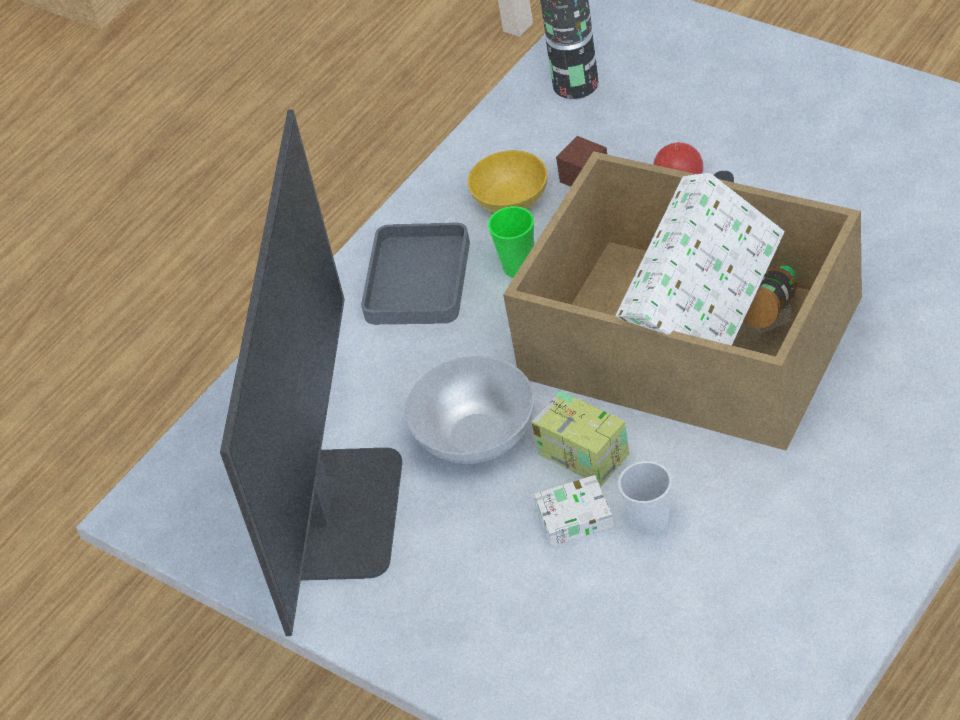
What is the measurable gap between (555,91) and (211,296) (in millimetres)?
991

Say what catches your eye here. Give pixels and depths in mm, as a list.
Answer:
- monitor [296, 410]: 2675 mm
- cup [512, 237]: 3070 mm

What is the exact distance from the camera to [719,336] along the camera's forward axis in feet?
9.302

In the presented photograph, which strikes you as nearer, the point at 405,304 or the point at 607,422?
the point at 607,422

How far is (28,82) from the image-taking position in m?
4.629

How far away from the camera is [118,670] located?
3.527 meters

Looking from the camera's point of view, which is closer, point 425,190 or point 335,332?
point 335,332

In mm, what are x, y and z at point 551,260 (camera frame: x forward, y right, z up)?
(2977, 100, 139)

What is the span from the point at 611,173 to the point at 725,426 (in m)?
0.423

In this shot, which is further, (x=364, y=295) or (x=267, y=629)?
(x=364, y=295)

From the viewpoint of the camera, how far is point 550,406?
2870 millimetres

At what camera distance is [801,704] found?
2583 millimetres

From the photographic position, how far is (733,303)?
284.8 cm

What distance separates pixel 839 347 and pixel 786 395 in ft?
0.702

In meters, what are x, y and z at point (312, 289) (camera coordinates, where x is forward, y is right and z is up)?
(2.790, -0.219, 0.092)

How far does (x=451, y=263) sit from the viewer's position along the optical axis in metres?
3.179

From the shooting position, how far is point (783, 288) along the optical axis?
2918mm

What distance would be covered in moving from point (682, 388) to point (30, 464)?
1.493 meters
